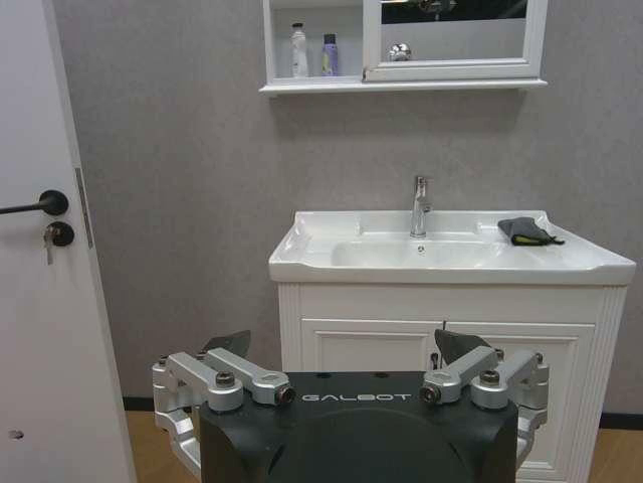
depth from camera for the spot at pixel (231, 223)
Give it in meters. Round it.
1.35 m
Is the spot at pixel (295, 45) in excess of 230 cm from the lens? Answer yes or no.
no
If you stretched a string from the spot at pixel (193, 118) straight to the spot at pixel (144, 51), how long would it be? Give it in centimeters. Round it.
25 cm
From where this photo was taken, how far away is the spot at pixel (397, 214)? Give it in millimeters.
1277 mm
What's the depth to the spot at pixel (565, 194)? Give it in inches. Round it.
49 in
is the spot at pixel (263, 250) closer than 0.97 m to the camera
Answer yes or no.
no
